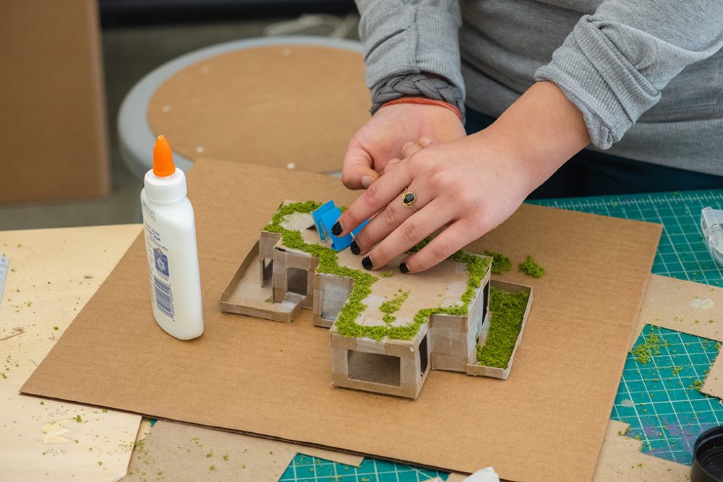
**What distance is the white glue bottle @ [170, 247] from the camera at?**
It's roughly 92.3 cm from the lens.

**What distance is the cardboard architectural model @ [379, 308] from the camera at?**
It's roughly 93.8 cm from the lens.

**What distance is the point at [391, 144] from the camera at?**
It's roughly 111.3 cm from the lens.

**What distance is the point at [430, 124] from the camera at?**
It's roughly 111.2 cm from the lens.

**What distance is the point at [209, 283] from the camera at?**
It's roughly 104.5 cm from the lens.

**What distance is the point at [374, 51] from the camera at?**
It's roughly 114.4 cm from the lens.

